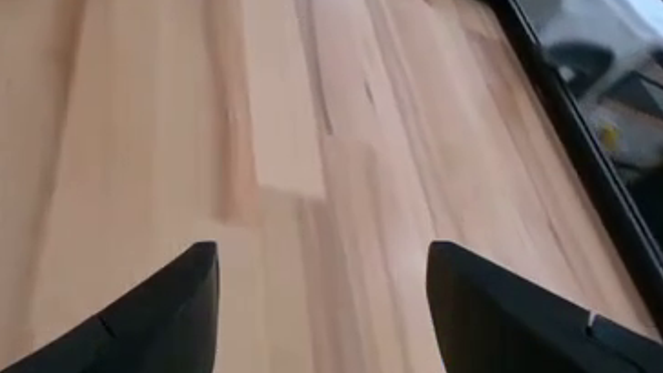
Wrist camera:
Question: Quick one: depth of the spot at pixel (512, 326) in centimetres? Digits only.
Answer: 8.0

Question: The spot at pixel (348, 124) — depth in centimetres? Digits only.
Answer: 35.5

Question: Distance between the spot at pixel (232, 201) and the spot at pixel (348, 124) please
Report lengths in centimetres. Digits only.
Answer: 11.1

